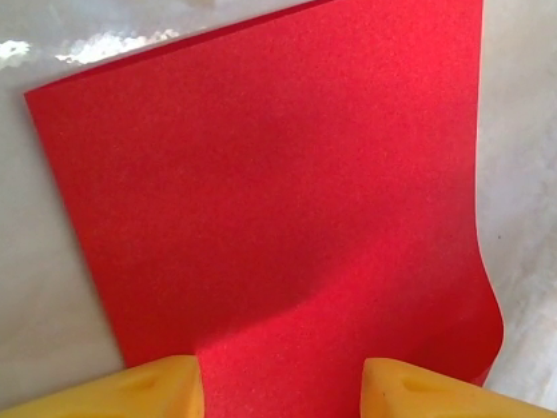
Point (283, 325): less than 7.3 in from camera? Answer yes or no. Yes.
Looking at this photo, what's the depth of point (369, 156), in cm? Roughly 11 cm.
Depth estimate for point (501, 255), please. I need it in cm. Roughly 16 cm.
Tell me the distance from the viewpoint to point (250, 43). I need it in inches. Roughly 3 in.
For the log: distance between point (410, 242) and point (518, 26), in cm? Roughly 6 cm.
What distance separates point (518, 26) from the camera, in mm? Roughly 128 mm.
